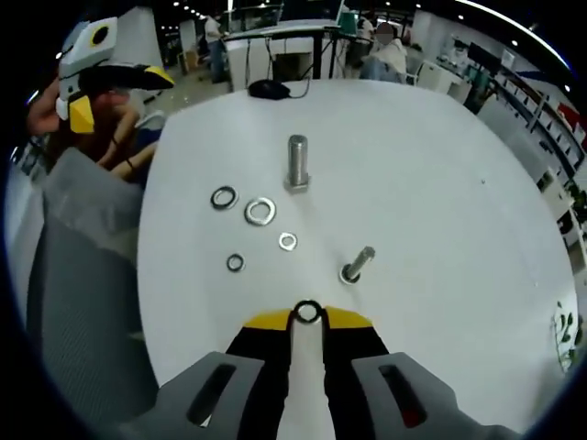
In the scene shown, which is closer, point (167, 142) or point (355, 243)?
point (355, 243)

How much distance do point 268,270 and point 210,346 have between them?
9.5cm

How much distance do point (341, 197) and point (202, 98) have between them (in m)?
3.212

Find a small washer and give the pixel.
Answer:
(308, 312)

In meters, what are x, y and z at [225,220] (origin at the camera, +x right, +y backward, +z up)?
(-0.085, -0.209, 0.004)

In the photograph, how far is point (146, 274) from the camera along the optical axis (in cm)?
17.1

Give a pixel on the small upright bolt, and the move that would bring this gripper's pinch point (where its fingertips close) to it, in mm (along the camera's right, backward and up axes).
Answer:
(358, 264), offset (39, -14, 32)

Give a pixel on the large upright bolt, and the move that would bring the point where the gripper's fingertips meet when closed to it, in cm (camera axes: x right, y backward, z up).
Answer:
[297,163], offset (-0.7, -7.0, 12.5)

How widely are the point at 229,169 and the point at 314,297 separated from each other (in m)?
0.200

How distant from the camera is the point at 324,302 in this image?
165 mm

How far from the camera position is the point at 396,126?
0.327 metres

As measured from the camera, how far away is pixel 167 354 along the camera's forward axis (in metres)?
0.128

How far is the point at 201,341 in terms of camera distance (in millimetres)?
141

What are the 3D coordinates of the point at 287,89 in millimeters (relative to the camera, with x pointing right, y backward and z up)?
(-31, -374, 313)

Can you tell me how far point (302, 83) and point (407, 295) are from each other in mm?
545

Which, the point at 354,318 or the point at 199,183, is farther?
the point at 199,183

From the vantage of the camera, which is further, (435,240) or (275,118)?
(275,118)

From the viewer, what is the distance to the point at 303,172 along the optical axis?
0.209m

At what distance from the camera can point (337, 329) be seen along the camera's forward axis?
81mm

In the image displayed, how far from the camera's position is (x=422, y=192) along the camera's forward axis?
235 mm
